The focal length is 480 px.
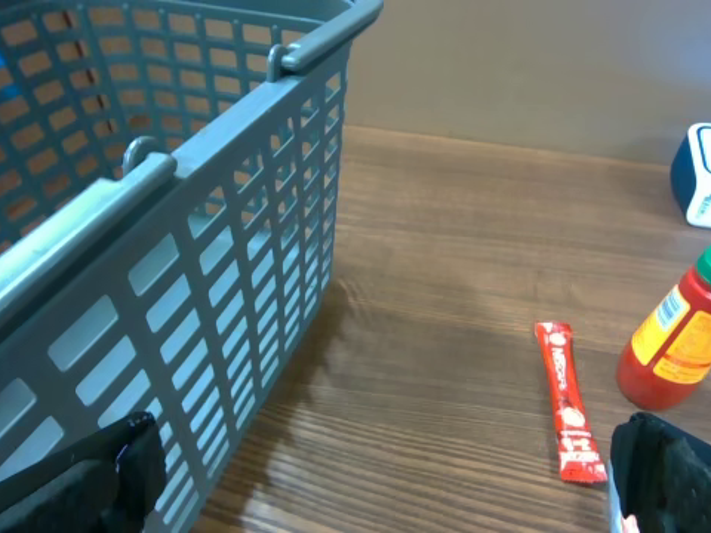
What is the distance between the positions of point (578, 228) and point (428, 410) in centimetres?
32.3

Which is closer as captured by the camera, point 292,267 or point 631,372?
point 292,267

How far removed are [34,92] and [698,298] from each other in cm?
51.8

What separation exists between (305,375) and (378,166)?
1.172 feet

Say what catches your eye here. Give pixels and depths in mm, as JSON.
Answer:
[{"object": "grey basket", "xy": [218, 222], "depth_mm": 224}, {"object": "red stick", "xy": [568, 400], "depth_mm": 390}, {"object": "sauce bottle", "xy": [692, 326], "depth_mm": 327}]

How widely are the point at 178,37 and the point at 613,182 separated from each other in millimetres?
566

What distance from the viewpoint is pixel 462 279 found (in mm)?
516

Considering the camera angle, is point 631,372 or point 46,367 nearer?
point 46,367

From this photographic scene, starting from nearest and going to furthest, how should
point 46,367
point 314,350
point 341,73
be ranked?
point 46,367 < point 341,73 < point 314,350

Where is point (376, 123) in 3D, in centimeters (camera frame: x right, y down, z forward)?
(3.5, -22.8, 76.9)

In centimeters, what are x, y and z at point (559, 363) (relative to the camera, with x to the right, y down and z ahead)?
(18.3, 8.7, 41.8)

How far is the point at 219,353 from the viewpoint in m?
0.27

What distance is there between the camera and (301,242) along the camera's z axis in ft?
1.13

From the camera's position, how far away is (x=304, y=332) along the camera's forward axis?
436mm

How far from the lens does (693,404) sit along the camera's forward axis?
1.294ft

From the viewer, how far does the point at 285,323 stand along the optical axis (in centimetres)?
36.9

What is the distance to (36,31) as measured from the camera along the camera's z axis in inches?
15.16

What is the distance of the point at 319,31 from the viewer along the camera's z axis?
257 mm
